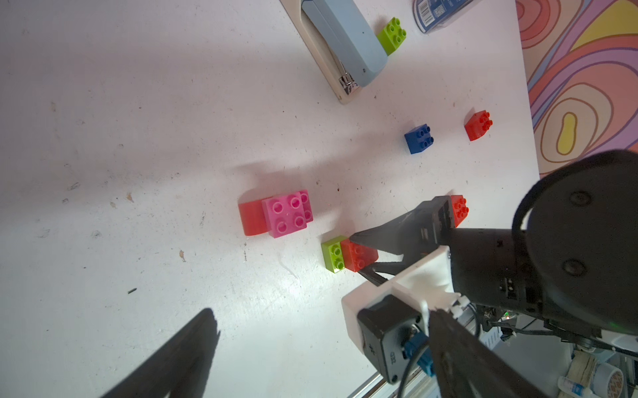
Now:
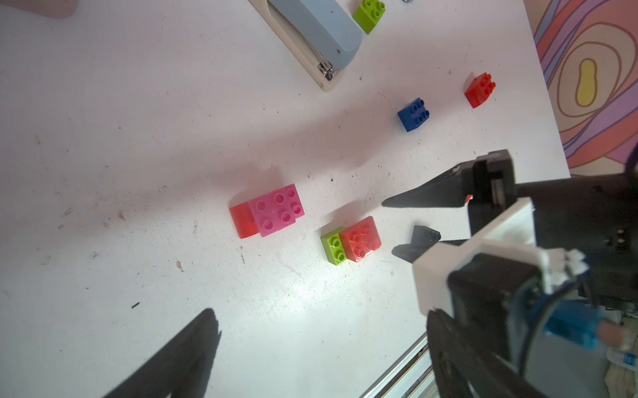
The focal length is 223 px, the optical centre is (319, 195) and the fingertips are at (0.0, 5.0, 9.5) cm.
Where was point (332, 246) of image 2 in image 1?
[333, 254]
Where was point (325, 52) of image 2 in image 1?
[350, 68]
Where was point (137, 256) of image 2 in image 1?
[141, 240]
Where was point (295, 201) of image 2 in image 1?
[307, 207]
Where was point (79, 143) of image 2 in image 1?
[97, 117]
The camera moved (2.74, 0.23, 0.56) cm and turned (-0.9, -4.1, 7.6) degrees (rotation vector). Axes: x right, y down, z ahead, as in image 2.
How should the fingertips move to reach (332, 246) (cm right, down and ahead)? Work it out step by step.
Same point in image 1: (333, 254)
Lens distortion: small
With the camera's turn undone = (333, 254) rotated by (0.9, 4.1, -7.6) degrees = (356, 247)
Shift in x = 356 - 332 = 24 px
Pixels from centre = 356 - 319 = 37 px
Depth = (focal length × move right - pixels from centre × move ahead) / shift = (223 × 2.74 - 37 × 0.56) / 24 = (611.02 - 20.72) / 24 = 590.3 / 24 = 24.6 cm
Right of the camera ≈ 1.5 cm
Down from the camera ≈ 5.2 cm
From the fingertips = (right, down, depth) - fingertips = (1.5, 5.2, 24.6) - (0.0, 5.0, 9.5) = (1.5, 0.2, 15.1) cm
Would the fingertips close on that exact spot? no
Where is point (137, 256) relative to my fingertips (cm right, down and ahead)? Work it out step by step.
Same point in image 1: (141, 240)
Lens distortion: small
With the camera's turn undone = (141, 240) rotated by (0.9, 4.1, -7.6) degrees = (173, 255)
Shift in x = 173 - 137 = 36 px
Pixels from centre = 173 - 319 = -146 px
Depth = (focal length × move right - pixels from centre × move ahead) / shift = (223 × 2.74 - (-146) × 0.56) / 36 = (611.02 - (-81.76)) / 36 = 692.78 / 36 = 19.2 cm
Right of the camera ≈ -15.7 cm
Down from the camera ≈ 4.9 cm
From the fingertips = (right, down, depth) - fingertips = (-15.7, 4.9, 19.2) - (0.0, 5.0, 9.5) = (-15.7, -0.1, 9.7) cm
Would the fingertips close on that exact spot? no
